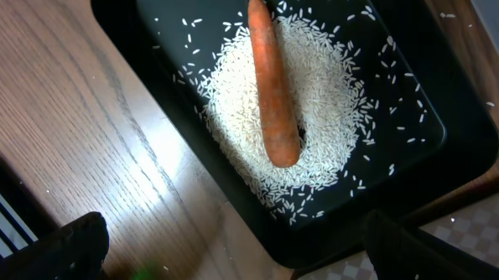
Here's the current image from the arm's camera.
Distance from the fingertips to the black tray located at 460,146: 22cm.
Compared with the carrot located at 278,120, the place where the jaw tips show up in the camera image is lower.
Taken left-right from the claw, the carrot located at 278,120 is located 4cm right.
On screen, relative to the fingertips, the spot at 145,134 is higher.
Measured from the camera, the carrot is 21cm away.
